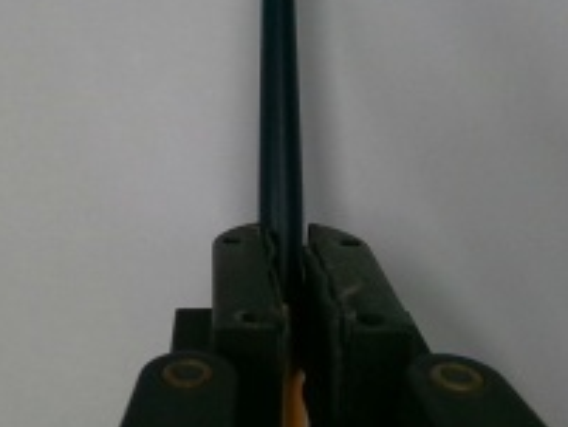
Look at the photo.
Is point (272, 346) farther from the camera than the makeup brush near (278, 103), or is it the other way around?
the makeup brush near (278, 103)

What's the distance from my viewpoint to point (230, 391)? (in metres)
approximately 0.066 metres

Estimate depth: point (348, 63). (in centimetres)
approximately 13.4 centimetres

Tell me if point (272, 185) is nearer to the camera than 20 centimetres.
yes

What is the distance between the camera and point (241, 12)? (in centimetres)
approximately 13.8 centimetres

